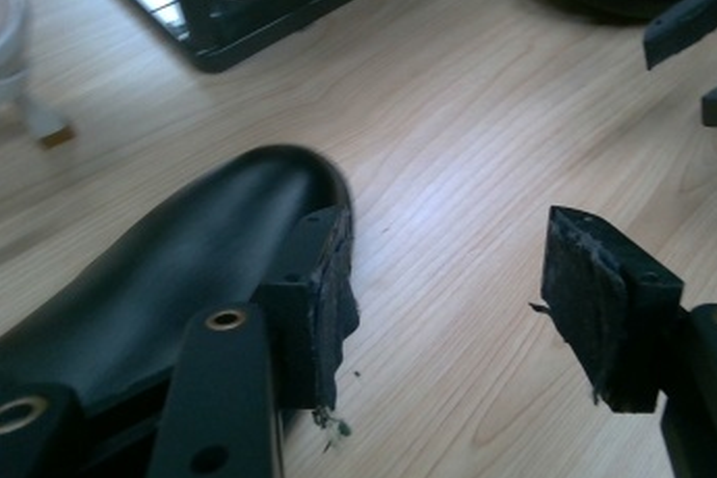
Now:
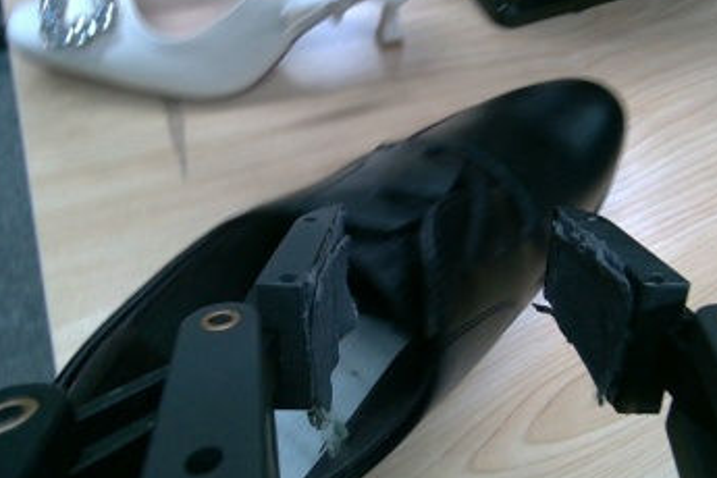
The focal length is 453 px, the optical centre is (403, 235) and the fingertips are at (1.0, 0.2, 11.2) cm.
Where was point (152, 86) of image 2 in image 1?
out of view
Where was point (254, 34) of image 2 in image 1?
out of view
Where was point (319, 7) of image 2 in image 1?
out of view
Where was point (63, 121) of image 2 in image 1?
out of view
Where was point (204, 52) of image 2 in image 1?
out of view
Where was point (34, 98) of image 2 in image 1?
out of view
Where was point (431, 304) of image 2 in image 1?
out of view
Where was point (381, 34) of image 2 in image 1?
[31, 130]
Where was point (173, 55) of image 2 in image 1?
out of view
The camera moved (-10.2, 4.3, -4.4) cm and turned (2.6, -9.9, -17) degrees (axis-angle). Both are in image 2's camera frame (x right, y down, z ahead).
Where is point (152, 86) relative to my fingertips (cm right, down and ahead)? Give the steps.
In image 1: out of view, so can't triangulate
Depth ≈ 24.2 cm
Right of the camera = (x - centre x) · depth / focal length = (152 - 403) · 24.2 / 453 = -13.4 cm
Down from the camera = (y - centre y) · depth / focal length = (86 - 235) · 24.2 / 453 = -8.0 cm
From the fingertips = (right, down, depth) - fingertips = (-13.4, -8.0, 24.2) - (1.0, 0.2, 11.2) = (-14.4, -8.2, 13.0) cm
If I closed now, would that point be between the fingertips? no
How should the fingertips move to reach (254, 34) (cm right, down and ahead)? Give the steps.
In image 1: out of view, so can't triangulate
Depth ≈ 22.9 cm
Right of the camera = (x - centre x) · depth / focal length = (254 - 403) · 22.9 / 453 = -7.5 cm
Down from the camera = (y - centre y) · depth / focal length = (34 - 235) · 22.9 / 453 = -10.2 cm
From the fingertips = (right, down, depth) - fingertips = (-7.5, -10.2, 22.9) - (1.0, 0.2, 11.2) = (-8.5, -10.4, 11.7) cm
If I closed now, would that point be between the fingertips? no
